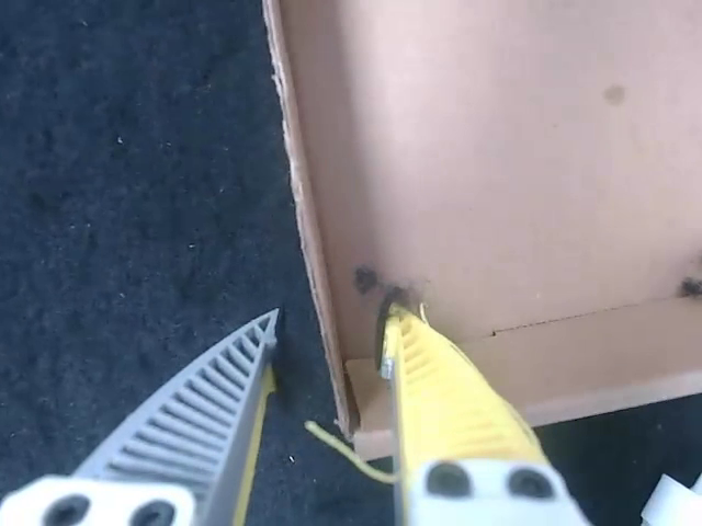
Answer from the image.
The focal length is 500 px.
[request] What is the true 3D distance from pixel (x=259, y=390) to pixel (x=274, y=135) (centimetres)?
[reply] The distance is about 8.2 centimetres.
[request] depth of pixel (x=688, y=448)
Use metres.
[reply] 0.167 metres or so.
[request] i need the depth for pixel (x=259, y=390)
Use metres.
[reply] About 0.112 metres.
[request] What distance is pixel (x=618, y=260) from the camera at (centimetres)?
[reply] Its depth is about 16.7 centimetres.
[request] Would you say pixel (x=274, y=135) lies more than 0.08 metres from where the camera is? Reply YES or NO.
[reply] YES
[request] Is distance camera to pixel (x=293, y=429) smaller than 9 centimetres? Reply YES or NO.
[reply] NO
